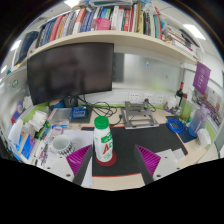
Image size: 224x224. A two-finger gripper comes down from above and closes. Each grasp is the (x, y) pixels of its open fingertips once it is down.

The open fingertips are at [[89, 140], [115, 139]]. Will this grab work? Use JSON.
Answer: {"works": false, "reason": "misses"}

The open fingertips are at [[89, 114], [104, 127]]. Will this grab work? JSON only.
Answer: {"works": false, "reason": "finger_hits_object"}

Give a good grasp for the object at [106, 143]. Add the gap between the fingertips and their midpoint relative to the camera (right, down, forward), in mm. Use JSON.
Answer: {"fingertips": [[90, 132], [113, 130]], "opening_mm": 62, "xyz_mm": [-27, 52, 221]}

